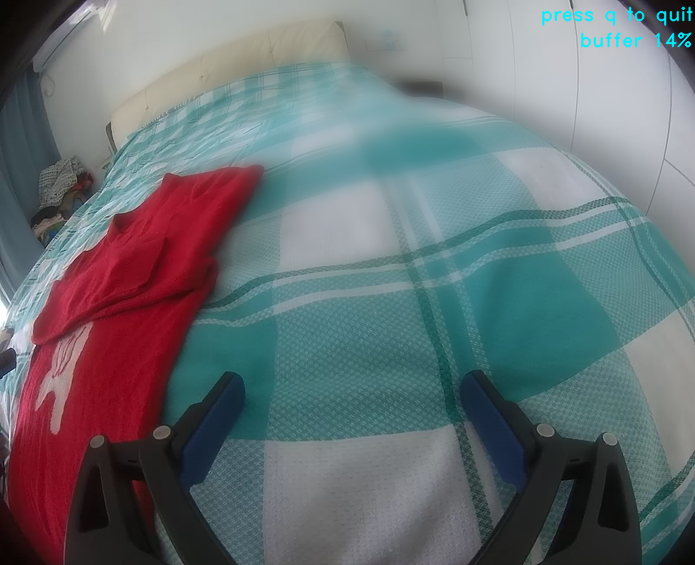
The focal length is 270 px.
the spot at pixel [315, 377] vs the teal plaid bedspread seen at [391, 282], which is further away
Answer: the teal plaid bedspread seen at [391, 282]
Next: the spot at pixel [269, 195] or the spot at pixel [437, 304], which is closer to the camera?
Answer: the spot at pixel [437, 304]
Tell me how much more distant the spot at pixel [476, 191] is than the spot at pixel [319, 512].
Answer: 3.4in
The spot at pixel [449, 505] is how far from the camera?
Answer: 2.5in
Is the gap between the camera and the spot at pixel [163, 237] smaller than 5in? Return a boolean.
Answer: false
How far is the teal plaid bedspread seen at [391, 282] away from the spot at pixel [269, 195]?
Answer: 6.0in
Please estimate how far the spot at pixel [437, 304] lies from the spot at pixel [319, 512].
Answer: 3.8in
